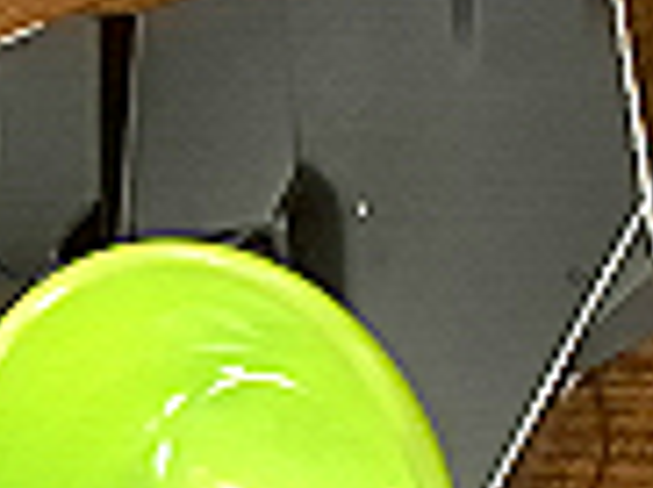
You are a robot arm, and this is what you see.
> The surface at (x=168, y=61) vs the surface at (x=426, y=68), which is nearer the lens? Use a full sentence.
Comparing how far the surface at (x=168, y=61) and the surface at (x=426, y=68) are from the camera, the nearer is the surface at (x=426, y=68).
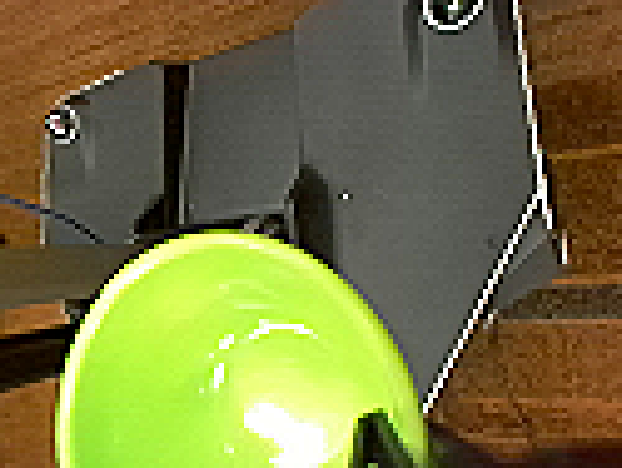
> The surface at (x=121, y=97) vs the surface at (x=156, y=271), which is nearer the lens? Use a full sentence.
Comparing how far the surface at (x=121, y=97) and the surface at (x=156, y=271) are from the camera, the nearer is the surface at (x=156, y=271).
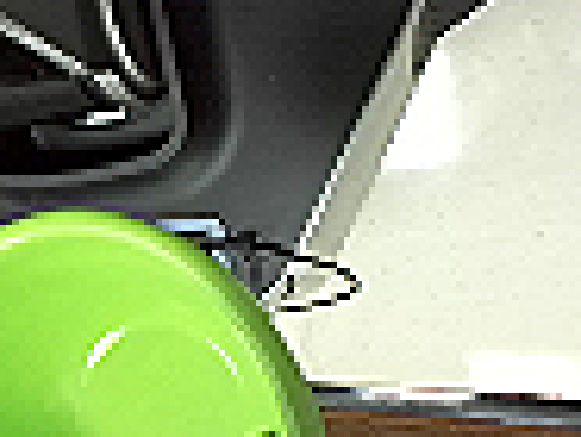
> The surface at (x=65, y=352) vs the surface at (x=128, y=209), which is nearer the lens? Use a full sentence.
Comparing how far the surface at (x=65, y=352) and the surface at (x=128, y=209) are from the camera, the nearer is the surface at (x=65, y=352).
